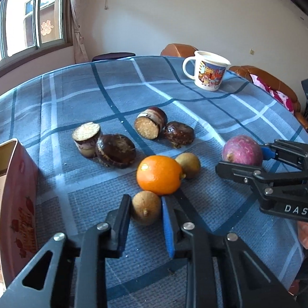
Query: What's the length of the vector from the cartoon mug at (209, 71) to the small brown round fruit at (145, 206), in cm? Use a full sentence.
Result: The distance separating the cartoon mug at (209, 71) and the small brown round fruit at (145, 206) is roughly 35.4 cm.
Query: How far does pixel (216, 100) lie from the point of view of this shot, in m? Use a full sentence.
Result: Measured from the camera, pixel (216, 100) is 0.307 m away.
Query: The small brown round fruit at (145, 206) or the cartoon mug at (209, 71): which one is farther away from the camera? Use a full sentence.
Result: In terms of distance to the camera, between the small brown round fruit at (145, 206) and the cartoon mug at (209, 71) the larger belongs to the cartoon mug.
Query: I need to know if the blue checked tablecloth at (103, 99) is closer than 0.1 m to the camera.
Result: No
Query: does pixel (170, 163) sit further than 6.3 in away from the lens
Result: No
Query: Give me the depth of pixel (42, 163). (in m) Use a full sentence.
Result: Pixel (42, 163) sits 0.140 m from the camera.
